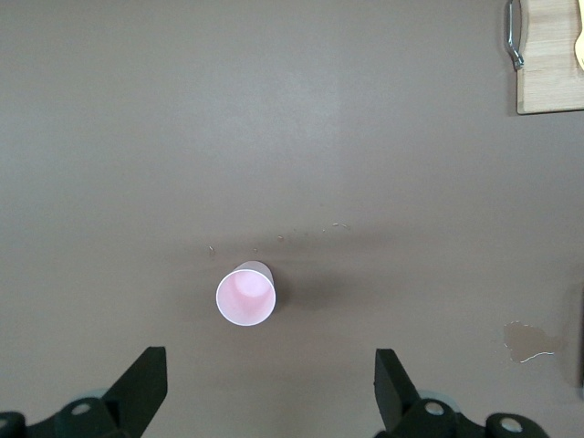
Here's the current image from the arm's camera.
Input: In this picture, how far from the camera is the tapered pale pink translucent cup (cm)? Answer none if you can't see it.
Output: Roughly 53.0 cm
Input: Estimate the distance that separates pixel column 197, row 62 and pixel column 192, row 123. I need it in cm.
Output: Roughly 8.2 cm
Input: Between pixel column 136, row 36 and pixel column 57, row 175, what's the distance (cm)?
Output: Roughly 22.8 cm
